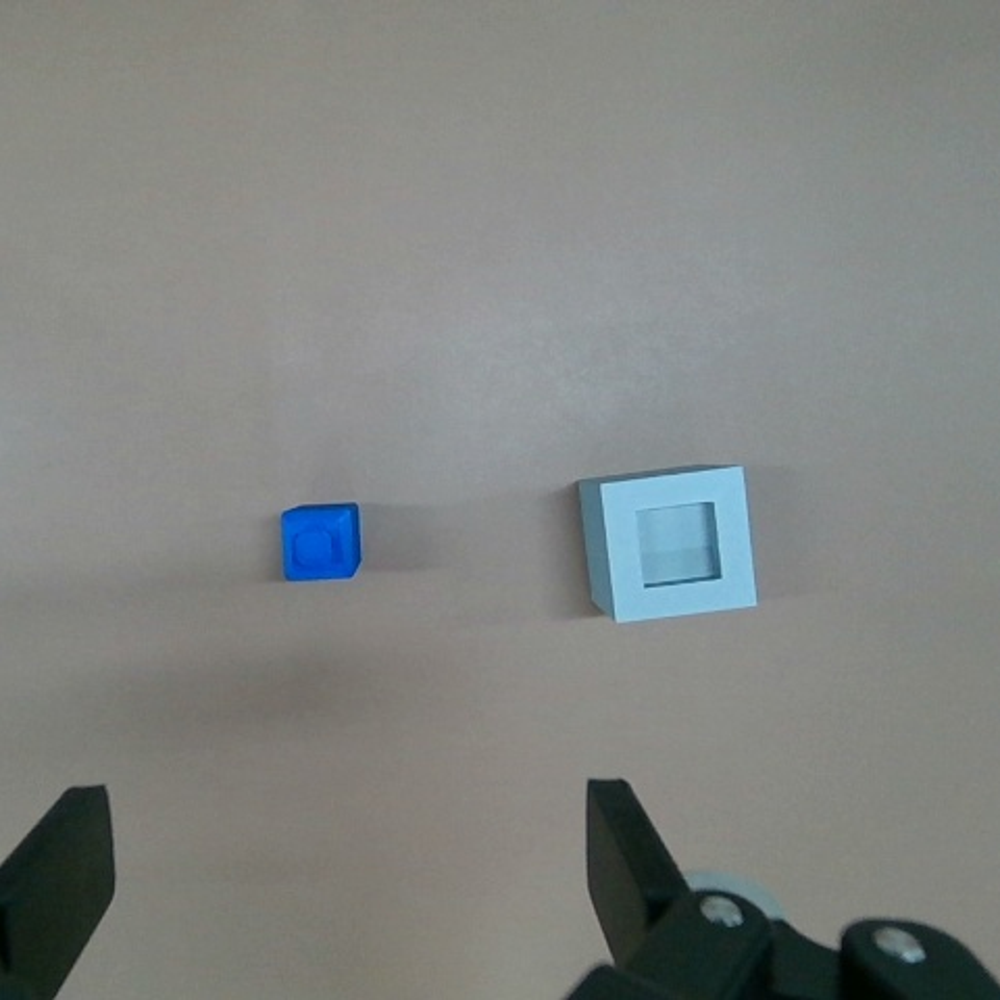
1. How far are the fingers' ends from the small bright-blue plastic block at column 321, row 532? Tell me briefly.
About 37.0 cm straight-line.
